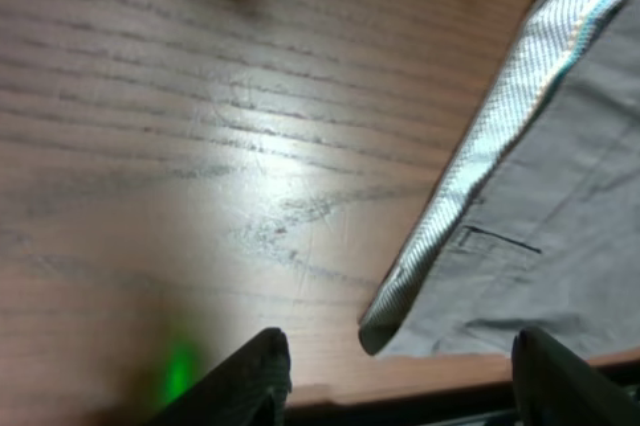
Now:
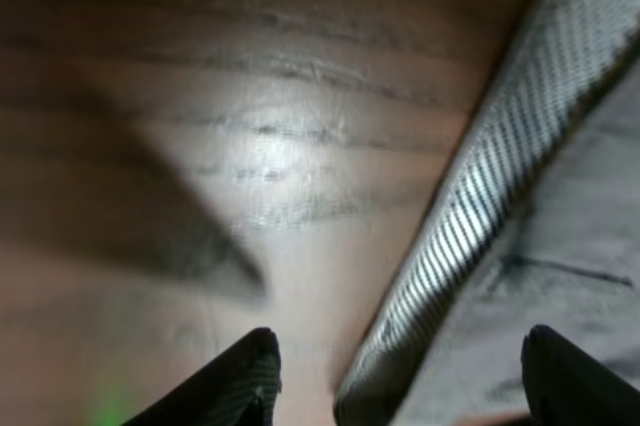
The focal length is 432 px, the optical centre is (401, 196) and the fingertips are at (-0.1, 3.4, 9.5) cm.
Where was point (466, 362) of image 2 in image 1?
[446, 290]
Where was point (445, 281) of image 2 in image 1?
[436, 240]
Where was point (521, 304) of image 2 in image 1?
[478, 258]
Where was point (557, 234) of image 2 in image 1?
[496, 216]
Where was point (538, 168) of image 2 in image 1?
[486, 179]
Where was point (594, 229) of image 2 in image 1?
[515, 214]
